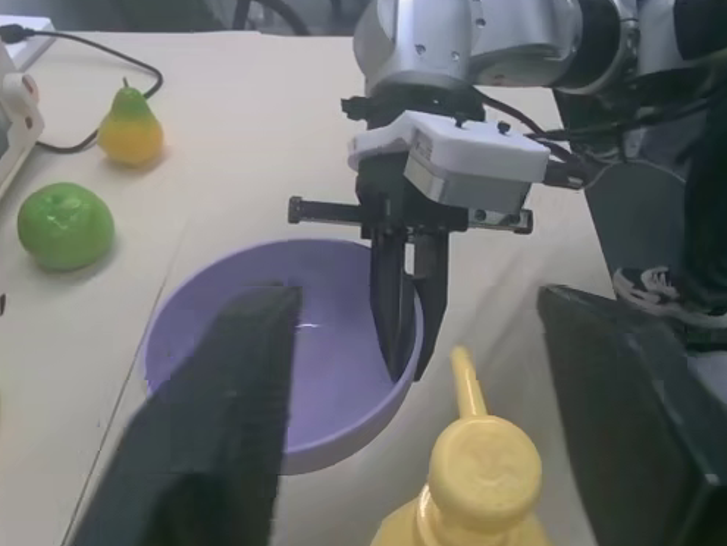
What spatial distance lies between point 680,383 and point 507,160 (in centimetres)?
16.0

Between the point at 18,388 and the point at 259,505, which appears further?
the point at 18,388

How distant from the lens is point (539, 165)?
0.716 feet

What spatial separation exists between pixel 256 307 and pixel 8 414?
0.374 m

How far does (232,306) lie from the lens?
0.087 m

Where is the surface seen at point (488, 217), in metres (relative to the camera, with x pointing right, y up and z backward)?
(0.055, 0.024, -0.254)

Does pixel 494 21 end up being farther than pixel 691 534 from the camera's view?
Yes

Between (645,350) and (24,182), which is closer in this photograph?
(645,350)

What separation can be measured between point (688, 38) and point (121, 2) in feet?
3.217

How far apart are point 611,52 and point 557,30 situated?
0.183 ft

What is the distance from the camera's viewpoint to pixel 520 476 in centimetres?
14.9

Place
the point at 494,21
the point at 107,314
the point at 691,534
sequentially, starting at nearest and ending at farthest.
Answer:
the point at 691,534 < the point at 494,21 < the point at 107,314

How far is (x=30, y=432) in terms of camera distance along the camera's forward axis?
37.1cm

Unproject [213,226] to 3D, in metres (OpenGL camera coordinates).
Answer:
(-0.127, 0.040, -0.498)

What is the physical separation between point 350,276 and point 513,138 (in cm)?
12.2

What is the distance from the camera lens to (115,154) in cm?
53.6

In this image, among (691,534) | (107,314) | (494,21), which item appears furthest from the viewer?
(107,314)

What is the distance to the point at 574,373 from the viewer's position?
0.295ft

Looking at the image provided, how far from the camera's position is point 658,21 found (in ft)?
1.159

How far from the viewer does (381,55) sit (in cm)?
28.7

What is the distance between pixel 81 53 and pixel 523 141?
2.212 ft

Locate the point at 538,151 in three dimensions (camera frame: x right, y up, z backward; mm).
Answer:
(66, 46, -216)

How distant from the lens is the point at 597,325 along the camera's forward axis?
82 millimetres
